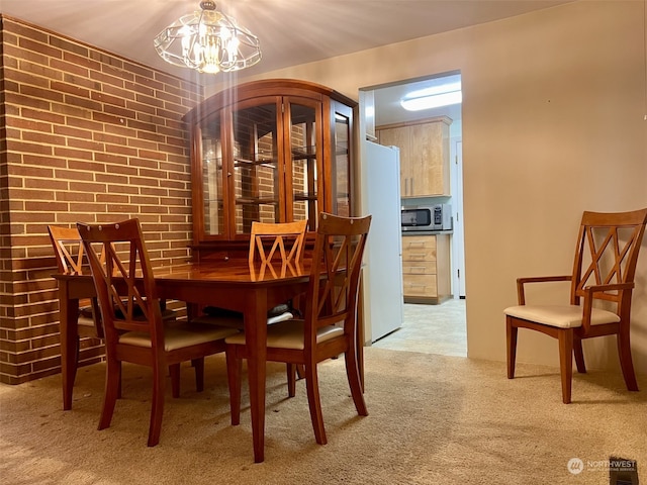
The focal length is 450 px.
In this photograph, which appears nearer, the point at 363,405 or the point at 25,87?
the point at 363,405

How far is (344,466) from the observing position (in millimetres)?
1596

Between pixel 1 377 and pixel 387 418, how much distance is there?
7.69ft

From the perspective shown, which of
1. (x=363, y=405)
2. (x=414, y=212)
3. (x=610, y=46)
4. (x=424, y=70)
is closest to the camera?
(x=363, y=405)

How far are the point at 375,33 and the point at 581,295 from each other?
80.6 inches

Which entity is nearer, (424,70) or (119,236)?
(119,236)

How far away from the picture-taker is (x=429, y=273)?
534cm

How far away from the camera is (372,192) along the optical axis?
352 cm

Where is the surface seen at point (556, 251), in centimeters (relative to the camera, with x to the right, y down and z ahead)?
(141, 5, 274)

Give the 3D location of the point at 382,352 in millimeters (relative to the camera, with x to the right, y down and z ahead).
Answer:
(416, 771, 3184)

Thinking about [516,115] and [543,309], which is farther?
[516,115]

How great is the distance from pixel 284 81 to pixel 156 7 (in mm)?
882

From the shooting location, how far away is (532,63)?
275 cm

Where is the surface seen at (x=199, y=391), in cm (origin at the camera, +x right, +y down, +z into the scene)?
(-66, 80, 242)

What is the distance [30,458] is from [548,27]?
3.38 metres

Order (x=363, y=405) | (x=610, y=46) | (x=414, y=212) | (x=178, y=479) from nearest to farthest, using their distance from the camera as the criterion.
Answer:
(x=178, y=479)
(x=363, y=405)
(x=610, y=46)
(x=414, y=212)

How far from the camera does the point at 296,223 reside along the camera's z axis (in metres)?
2.71

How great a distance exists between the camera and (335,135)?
312 cm

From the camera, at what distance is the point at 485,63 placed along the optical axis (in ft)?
9.45

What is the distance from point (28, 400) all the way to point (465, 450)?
220 cm

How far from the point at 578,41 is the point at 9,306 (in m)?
3.68

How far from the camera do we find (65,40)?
2906 millimetres

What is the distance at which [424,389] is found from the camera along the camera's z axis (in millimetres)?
2381
